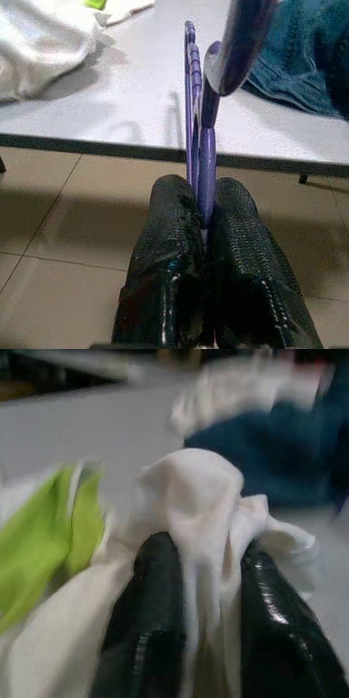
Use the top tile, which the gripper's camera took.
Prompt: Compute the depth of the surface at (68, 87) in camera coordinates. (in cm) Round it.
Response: It's roughly 32 cm from the lens.

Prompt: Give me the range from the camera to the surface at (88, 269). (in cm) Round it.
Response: 93 cm or so.

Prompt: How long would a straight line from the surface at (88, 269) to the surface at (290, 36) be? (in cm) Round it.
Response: roughly 87 cm

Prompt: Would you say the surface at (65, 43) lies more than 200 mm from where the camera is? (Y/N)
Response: Y

